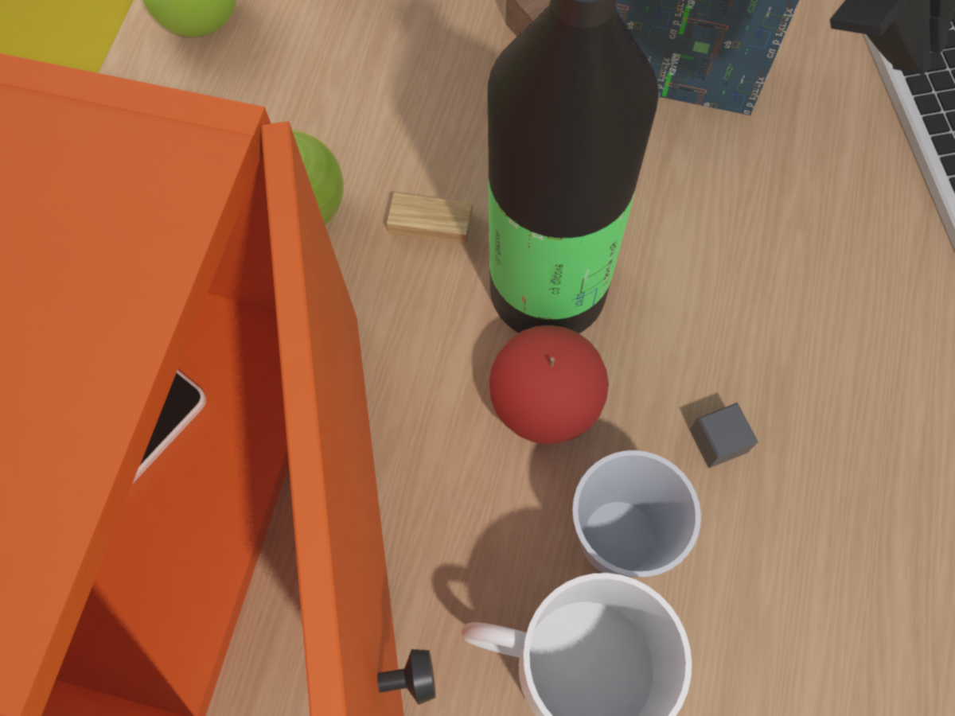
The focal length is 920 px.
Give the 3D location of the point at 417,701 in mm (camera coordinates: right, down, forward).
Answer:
(-30, 173, 463)

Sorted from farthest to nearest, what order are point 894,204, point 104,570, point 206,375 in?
1. point 894,204
2. point 206,375
3. point 104,570

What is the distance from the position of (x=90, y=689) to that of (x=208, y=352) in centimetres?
23.1

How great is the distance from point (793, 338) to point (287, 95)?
0.445 meters

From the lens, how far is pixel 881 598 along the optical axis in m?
0.602

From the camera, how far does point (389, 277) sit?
27.34 inches

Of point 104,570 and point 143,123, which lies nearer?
point 143,123

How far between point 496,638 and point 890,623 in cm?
27.4

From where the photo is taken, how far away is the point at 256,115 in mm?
455

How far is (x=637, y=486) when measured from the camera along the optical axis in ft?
1.956

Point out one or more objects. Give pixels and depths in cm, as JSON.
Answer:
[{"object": "block", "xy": [723, 435], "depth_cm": 61.3}]

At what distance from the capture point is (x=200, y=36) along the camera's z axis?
2.505 ft

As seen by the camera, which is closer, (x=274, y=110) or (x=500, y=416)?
(x=500, y=416)

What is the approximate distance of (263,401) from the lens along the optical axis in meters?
0.641

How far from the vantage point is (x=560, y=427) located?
23.33 inches

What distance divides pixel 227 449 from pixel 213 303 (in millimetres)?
112

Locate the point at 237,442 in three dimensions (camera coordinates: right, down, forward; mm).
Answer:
(-165, 58, 631)

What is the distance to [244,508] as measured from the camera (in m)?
0.614
